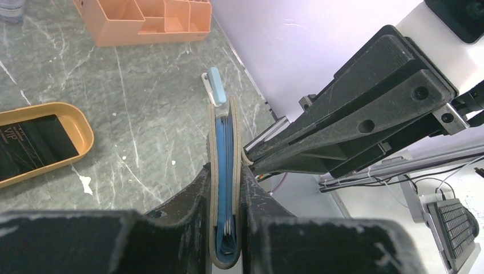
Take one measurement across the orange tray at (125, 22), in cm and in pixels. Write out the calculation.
Physical size ≈ 33.0 cm
Edge pixels: (85, 23), (210, 23)
Size in the image = 210 - 85 = 125 px
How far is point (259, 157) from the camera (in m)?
0.16
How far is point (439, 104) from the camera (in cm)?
13.1
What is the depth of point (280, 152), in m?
0.16
